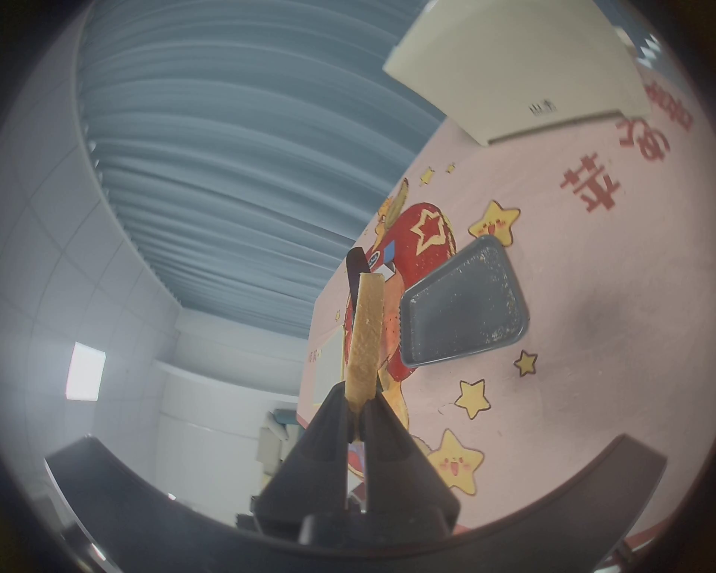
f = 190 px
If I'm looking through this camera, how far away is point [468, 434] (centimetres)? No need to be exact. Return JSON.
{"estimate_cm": 13}
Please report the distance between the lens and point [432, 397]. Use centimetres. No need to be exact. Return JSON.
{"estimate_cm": 19}
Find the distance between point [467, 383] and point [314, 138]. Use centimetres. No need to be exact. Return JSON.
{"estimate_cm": 100}
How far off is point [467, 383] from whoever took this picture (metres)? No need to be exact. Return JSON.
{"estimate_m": 0.16}
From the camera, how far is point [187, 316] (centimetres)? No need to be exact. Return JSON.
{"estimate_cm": 294}
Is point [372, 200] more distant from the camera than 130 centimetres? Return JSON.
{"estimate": false}
